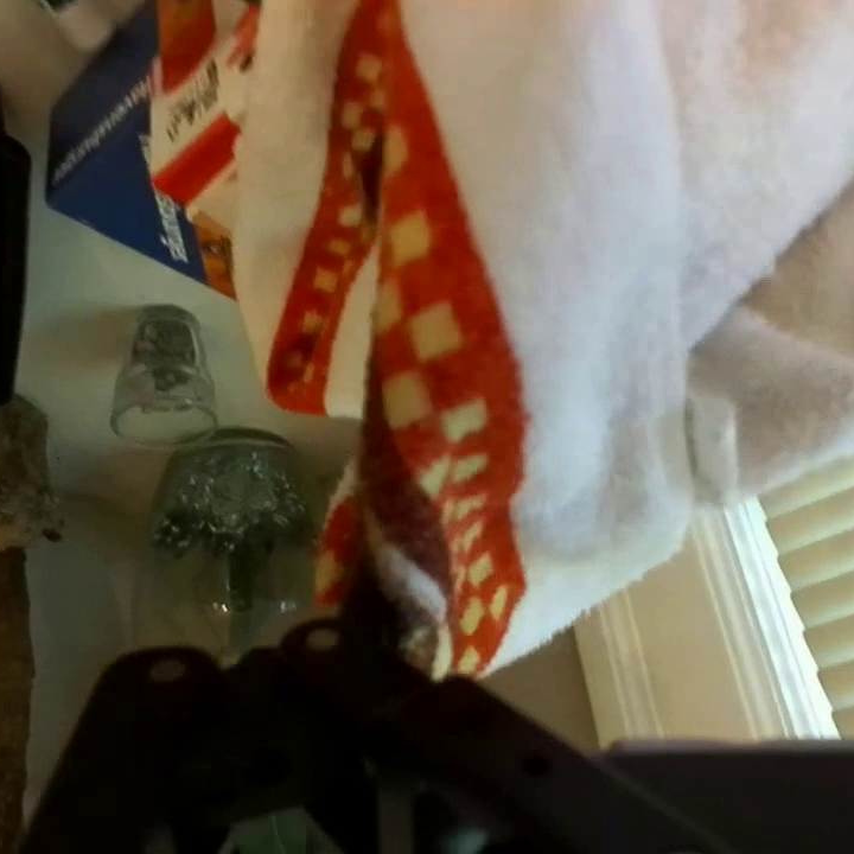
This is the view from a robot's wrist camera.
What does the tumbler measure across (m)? 0.04
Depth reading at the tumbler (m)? 0.44
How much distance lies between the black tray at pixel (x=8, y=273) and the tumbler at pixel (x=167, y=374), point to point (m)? 0.10
